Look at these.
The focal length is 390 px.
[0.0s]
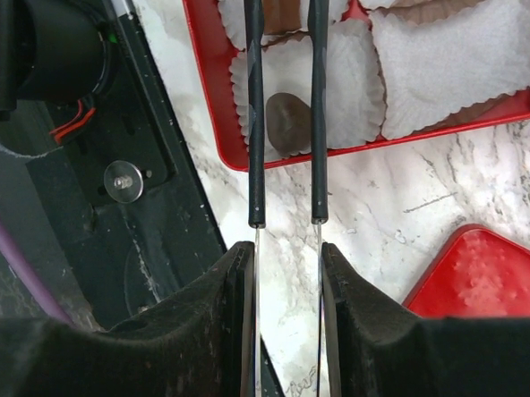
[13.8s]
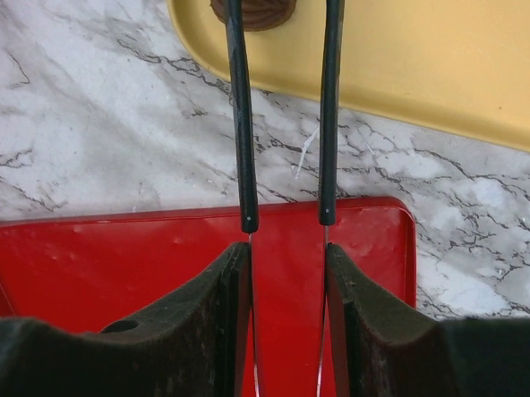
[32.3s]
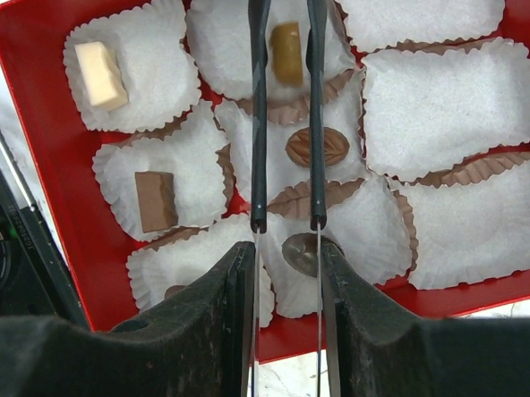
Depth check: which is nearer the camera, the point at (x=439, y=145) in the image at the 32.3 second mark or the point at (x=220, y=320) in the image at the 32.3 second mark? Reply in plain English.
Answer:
The point at (x=220, y=320) in the image at the 32.3 second mark, it seems.
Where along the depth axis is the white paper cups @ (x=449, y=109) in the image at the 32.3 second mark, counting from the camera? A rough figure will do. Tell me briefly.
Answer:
20 cm from the camera.
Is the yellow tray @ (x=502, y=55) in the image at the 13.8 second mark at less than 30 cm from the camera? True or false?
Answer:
True.
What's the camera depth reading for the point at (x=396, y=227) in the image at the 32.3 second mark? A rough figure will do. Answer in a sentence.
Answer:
The camera is 21 cm from the point at (x=396, y=227) in the image at the 32.3 second mark.
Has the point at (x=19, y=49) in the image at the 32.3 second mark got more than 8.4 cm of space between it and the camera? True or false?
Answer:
True.
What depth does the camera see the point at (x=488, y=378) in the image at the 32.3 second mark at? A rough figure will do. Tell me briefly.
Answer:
About 3 cm from the camera.
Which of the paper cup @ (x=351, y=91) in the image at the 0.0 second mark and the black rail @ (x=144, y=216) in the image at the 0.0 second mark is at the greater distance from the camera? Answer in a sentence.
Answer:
It's the black rail.
